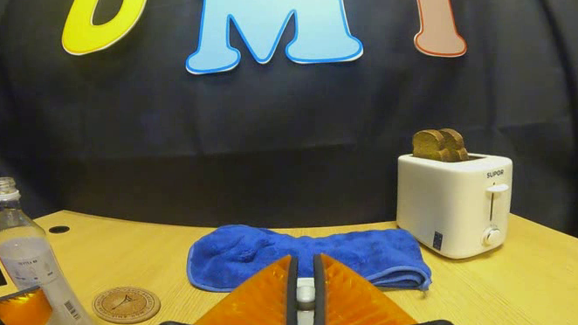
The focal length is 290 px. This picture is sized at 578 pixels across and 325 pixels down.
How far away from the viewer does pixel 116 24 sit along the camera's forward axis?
494 millimetres

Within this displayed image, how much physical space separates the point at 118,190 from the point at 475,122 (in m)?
0.887

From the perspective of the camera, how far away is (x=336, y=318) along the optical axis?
8.5cm

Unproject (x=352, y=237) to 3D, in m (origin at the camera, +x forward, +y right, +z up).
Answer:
(0.443, 0.104, -0.144)

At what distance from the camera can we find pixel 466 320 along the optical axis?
0.202m

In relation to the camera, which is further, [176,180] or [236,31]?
[176,180]

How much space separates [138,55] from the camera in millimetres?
530

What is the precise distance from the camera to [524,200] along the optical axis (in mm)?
503

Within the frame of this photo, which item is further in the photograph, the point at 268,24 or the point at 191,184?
the point at 191,184

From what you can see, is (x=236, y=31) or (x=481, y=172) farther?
(x=236, y=31)

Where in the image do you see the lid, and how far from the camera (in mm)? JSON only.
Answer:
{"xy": [306, 294], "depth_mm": 108}

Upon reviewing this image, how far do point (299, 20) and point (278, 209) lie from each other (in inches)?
18.13

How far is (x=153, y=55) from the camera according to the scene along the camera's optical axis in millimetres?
532

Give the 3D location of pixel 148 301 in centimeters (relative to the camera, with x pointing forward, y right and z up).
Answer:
(27.8, -17.8, -20.4)

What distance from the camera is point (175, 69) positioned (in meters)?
0.538

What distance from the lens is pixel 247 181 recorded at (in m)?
0.574

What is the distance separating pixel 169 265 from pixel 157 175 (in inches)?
10.03

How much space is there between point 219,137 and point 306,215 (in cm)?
26.0
